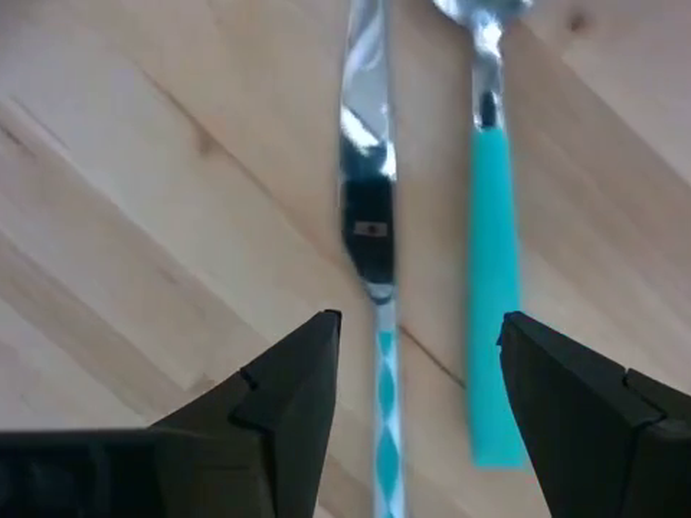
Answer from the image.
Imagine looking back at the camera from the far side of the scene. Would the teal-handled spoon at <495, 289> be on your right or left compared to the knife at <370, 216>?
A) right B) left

B

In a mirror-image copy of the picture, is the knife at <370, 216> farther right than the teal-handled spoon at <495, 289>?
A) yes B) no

A

